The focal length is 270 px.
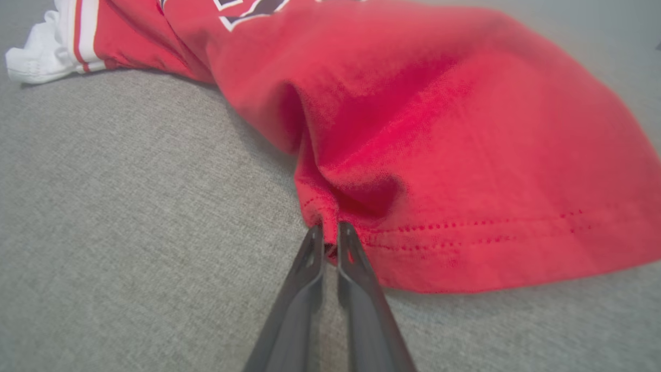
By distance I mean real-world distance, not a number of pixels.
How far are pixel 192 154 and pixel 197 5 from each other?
0.080 m

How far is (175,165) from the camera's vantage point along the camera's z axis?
0.121m

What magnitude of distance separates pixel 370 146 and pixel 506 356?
7.6cm

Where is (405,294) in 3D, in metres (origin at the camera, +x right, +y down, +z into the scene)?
(0.024, 0.035, 0.085)

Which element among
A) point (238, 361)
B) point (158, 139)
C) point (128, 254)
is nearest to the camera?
point (238, 361)

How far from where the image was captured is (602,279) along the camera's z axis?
8.2 centimetres

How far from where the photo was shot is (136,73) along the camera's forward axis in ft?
0.547

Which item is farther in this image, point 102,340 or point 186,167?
point 186,167

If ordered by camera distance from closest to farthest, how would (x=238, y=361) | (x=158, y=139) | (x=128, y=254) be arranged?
(x=238, y=361), (x=128, y=254), (x=158, y=139)

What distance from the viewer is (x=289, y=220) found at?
0.101 meters

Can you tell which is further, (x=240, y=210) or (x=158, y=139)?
(x=158, y=139)

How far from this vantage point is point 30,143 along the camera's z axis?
0.141 meters

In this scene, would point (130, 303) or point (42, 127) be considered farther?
point (42, 127)

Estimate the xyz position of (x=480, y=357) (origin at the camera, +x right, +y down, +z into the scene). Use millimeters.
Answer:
(43, 49, 72)

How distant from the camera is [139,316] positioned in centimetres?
8.7

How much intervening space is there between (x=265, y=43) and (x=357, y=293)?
102 mm

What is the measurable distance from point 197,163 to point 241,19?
65 mm

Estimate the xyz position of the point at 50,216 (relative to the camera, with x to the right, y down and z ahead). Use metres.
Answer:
(-0.126, 0.013, 0.114)

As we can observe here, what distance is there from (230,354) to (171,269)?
0.039 metres

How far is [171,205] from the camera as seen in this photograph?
0.359ft

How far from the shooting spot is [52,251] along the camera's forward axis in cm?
10.5

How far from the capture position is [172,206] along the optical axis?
10.9cm

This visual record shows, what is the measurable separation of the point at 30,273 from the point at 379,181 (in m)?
0.146
